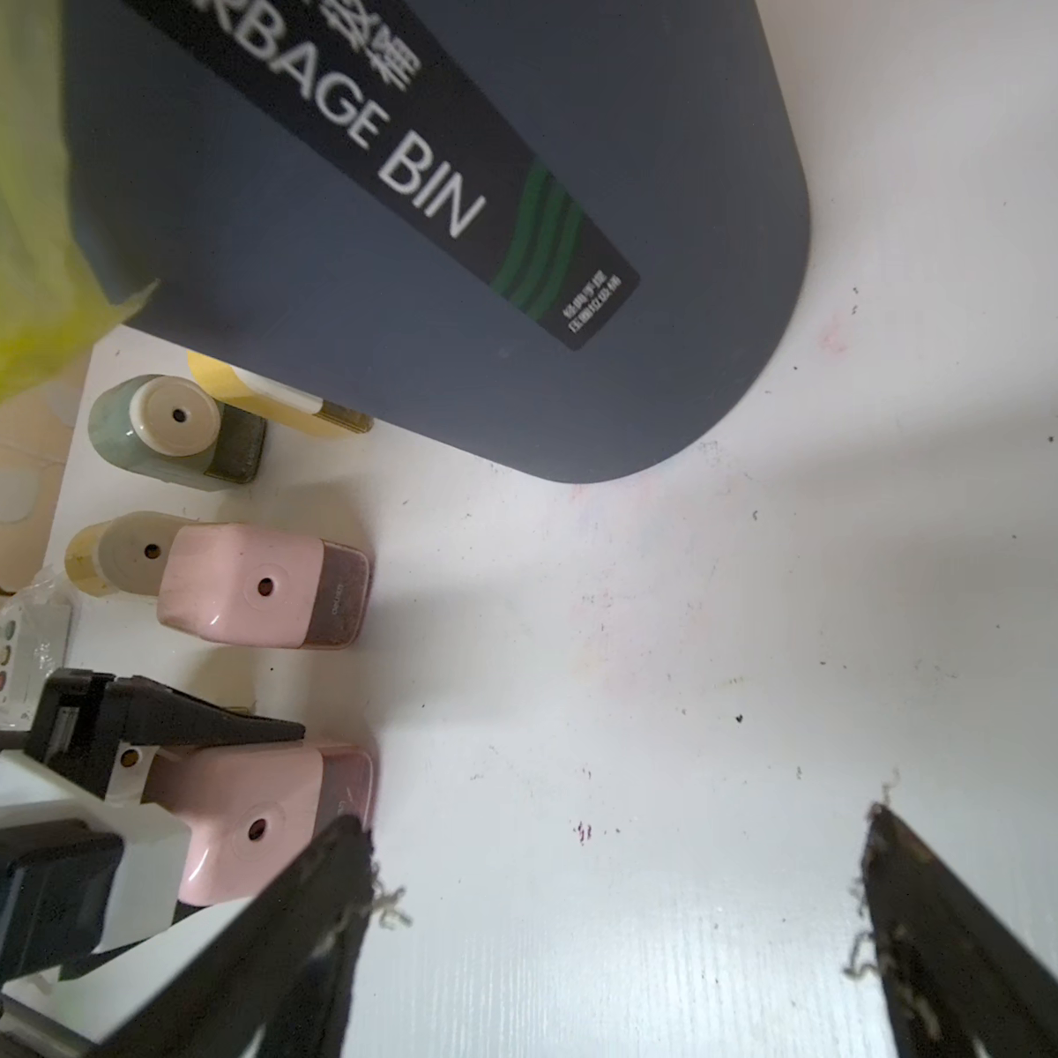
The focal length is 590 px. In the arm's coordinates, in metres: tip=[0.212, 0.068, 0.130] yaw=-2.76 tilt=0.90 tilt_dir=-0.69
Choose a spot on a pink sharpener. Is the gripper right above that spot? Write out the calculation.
Pink sharpener: at (239, 823)
Where the gripper would land: (807, 786)
Error right in the picture ≈ -0.229 m
Error up in the picture ≈ -0.023 m
Picture right, in the arm's axes = (cos(yaw), sin(yaw)) = (cos(-2.76), sin(-2.76)) = (-0.928, -0.372)
Picture up, in the arm's axes = (-sin(yaw), cos(yaw)) = (0.372, -0.928)
Move = error right × picture right + error up × picture up = -0.229 × (-0.928, -0.372) + (-0.023) × (0.372, -0.928) = (0.204, 0.107) m
Goal = tip + move = (0.212, 0.068) + (0.204, 0.107) = (0.416, 0.175) m
Distance to move = √(0.204² + 0.107²) = 0.230 m
Lined up (within 0.02 m)? 0.230 ≥ 0.02, so no
